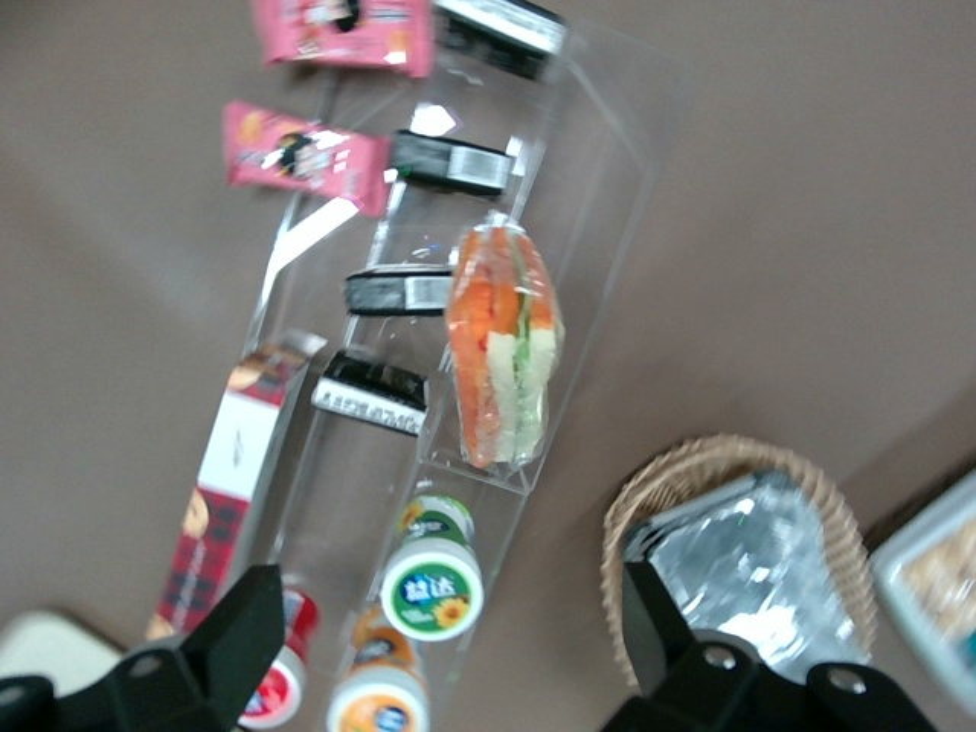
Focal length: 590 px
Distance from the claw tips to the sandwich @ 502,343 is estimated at 13.7 centimetres.
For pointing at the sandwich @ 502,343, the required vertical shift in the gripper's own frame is up.
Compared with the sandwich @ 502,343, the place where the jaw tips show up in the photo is lower.
